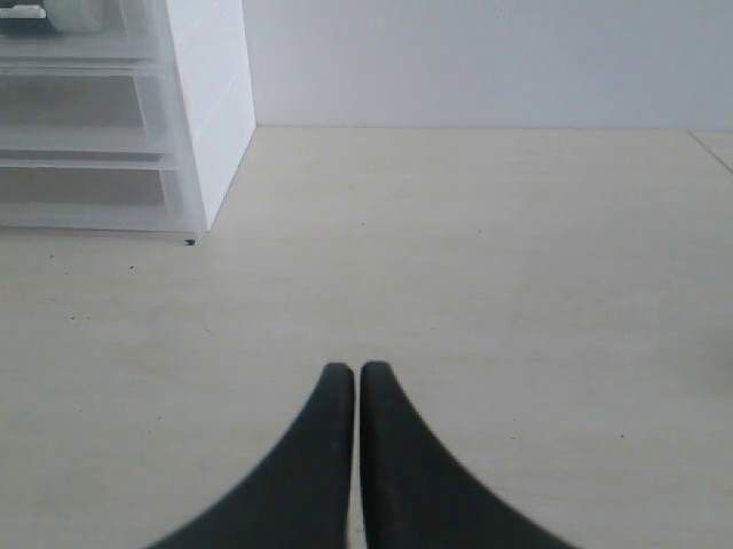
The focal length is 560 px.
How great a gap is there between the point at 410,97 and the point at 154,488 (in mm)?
495

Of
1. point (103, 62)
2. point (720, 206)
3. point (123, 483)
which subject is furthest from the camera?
point (720, 206)

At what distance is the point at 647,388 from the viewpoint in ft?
1.143

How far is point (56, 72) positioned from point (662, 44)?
22.92 inches

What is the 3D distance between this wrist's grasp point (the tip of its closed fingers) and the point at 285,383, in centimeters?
24.0

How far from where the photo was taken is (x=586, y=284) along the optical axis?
1.418 feet

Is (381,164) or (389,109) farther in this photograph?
(389,109)

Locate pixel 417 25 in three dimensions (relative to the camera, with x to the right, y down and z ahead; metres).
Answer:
(0.056, -0.240, 0.605)

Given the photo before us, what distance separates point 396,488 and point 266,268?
1.262 ft

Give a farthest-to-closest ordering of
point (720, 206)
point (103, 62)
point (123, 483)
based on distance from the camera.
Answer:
point (720, 206), point (103, 62), point (123, 483)

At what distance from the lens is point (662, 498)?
290mm

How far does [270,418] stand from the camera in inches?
12.94

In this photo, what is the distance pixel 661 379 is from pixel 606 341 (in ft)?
0.131

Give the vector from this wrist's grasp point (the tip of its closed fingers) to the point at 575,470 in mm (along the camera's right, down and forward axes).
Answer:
(112, 85, 182)

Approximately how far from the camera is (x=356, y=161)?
60.4cm

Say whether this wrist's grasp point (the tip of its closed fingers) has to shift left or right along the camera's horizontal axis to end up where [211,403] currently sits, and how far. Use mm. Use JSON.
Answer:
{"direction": "left", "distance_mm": 91}

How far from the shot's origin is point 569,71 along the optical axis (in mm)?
629

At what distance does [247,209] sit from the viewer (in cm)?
52.1

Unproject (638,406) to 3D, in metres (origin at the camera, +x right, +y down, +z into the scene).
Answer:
(0.162, 0.092, 0.337)

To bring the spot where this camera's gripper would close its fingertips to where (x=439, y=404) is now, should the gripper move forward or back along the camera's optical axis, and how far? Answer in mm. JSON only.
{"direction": "forward", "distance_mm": 217}

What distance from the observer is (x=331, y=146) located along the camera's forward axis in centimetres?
63.6

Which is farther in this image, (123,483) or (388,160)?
(388,160)

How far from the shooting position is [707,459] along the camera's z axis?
308 millimetres

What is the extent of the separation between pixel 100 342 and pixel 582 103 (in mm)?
555

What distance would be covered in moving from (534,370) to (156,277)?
0.285m

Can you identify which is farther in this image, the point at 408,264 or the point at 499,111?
the point at 499,111

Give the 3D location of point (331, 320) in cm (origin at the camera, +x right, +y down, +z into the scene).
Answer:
(-2.3, 4.9, 39.7)
